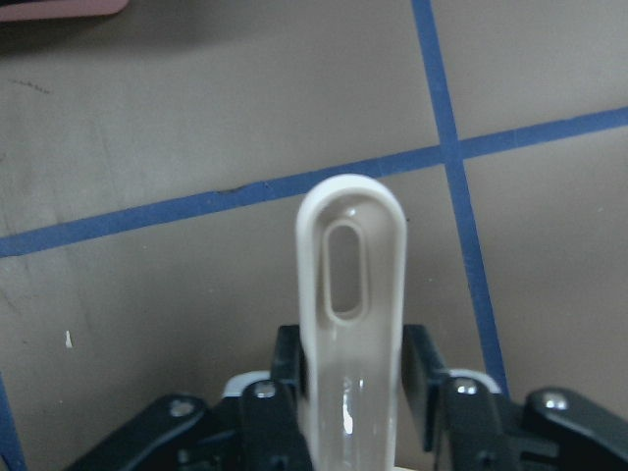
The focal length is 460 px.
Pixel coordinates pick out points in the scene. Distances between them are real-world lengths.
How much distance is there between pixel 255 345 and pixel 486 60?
0.600ft

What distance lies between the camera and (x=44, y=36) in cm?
20.9

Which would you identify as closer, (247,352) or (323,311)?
(323,311)

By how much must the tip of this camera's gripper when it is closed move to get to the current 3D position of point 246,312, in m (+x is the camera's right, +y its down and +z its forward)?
(-0.048, -0.001, 0.063)

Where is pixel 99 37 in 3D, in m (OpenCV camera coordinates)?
(-0.103, -0.091, 0.212)

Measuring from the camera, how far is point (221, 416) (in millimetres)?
107

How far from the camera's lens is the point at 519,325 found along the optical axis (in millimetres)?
236

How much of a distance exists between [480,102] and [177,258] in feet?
0.552

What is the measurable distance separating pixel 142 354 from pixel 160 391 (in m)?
0.019

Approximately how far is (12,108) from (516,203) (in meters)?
0.246

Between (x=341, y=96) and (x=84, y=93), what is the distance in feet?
0.394

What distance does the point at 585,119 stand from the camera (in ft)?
0.777

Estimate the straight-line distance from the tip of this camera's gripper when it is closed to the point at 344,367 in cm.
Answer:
0.9

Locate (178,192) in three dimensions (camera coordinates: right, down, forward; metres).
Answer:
(-0.068, -0.020, 0.217)

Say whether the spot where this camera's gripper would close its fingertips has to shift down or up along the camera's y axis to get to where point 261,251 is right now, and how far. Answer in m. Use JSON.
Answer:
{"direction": "up", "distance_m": 0.030}

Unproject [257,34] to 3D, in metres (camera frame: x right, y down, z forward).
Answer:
(-0.031, -0.095, 0.219)

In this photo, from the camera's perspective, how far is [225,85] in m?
0.218

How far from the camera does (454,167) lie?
0.756 feet

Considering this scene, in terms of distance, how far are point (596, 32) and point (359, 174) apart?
0.475ft

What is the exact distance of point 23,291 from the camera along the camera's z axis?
0.694 feet

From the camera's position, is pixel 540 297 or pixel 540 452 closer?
pixel 540 452

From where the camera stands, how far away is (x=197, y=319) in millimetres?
220

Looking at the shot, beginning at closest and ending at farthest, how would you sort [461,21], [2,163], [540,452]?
[540,452] < [2,163] < [461,21]

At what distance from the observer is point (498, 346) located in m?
0.236

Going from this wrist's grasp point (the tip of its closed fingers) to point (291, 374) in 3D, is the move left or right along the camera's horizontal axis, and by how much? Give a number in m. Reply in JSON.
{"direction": "left", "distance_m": 0.019}

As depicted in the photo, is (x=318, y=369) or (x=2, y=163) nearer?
(x=318, y=369)

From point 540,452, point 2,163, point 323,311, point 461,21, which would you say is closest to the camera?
point 540,452
